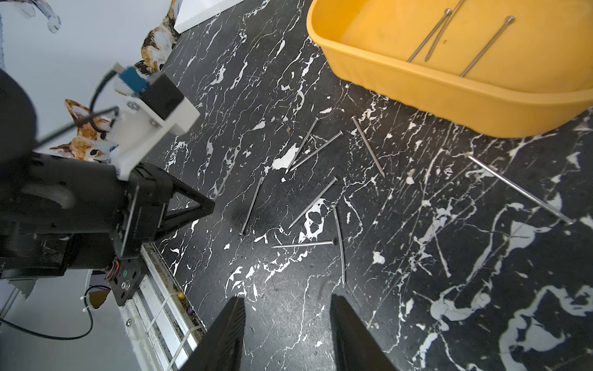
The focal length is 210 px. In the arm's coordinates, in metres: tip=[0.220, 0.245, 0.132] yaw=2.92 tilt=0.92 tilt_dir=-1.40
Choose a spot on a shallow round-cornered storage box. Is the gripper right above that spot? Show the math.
Shallow round-cornered storage box: at (519, 97)
Where the gripper would land: (346, 289)
Error right in the picture ≈ 0.125 m
Error up in the picture ≈ 0.103 m
Picture right, in the arm's axes = (cos(yaw), sin(yaw)) = (cos(2.92), sin(2.92)) = (-0.976, 0.220)
Picture up, in the arm's axes = (-sin(yaw), cos(yaw)) = (-0.220, -0.976)
Move = error right × picture right + error up × picture up = 0.125 × (-0.976, 0.220) + 0.103 × (-0.220, -0.976) = (-0.145, -0.073) m
Goal = tip + move = (0.220, 0.245) + (-0.145, -0.073) = (0.075, 0.172) m
Distance to move = √((-0.145)² + (-0.073)²) = 0.162 m
Lined up (within 0.02 m)? 0.162 ≥ 0.02, so no
